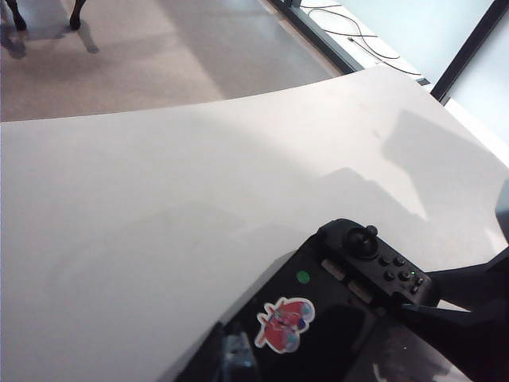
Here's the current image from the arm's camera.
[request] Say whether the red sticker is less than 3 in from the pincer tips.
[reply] no
